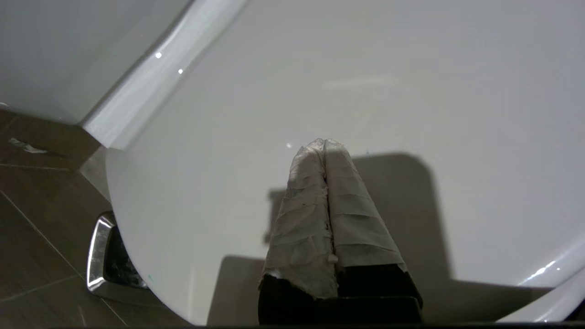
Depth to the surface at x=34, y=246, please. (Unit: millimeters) Estimated at 579mm.
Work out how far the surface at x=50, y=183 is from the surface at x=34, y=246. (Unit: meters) Best guess: 0.26m.
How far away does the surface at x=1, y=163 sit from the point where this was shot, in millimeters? Estimated at 694mm.
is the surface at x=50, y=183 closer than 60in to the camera yes
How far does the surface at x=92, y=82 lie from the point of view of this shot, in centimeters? Depth: 42cm.
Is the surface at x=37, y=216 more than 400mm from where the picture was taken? yes
